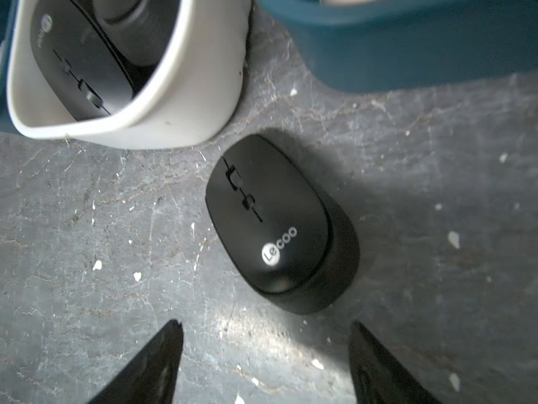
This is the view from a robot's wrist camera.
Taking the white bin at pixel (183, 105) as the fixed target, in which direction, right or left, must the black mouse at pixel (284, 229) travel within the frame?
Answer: left
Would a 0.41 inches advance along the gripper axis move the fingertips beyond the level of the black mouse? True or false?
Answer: false
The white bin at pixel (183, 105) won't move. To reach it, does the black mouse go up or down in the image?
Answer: up
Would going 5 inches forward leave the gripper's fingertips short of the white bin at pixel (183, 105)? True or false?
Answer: false
